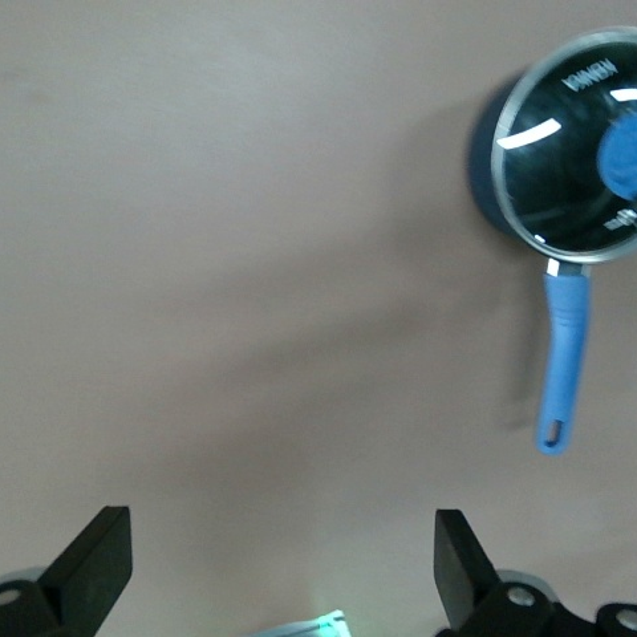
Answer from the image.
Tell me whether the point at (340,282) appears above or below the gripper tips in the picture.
Above

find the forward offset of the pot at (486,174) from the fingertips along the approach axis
27.2 centimetres

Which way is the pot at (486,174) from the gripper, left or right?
Right

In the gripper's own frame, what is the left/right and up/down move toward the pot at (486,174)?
14.8 centimetres right / 16.2 centimetres up

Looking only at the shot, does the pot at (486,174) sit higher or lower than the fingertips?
Higher

